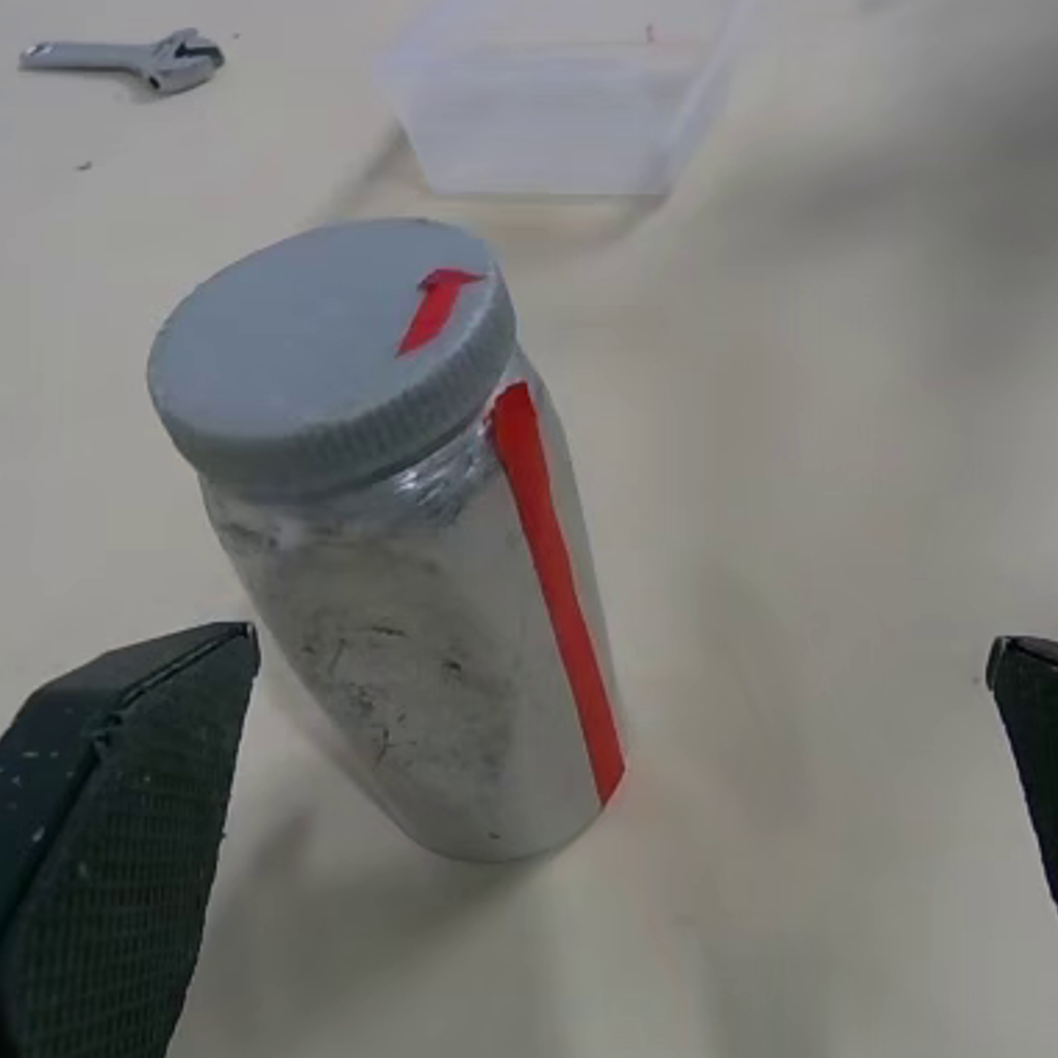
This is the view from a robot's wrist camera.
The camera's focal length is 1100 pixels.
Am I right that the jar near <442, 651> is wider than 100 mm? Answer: no
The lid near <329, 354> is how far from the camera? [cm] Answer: 13.0 cm
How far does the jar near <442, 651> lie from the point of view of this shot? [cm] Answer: 14.9 cm
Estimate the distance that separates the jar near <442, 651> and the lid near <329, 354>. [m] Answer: 0.043 m
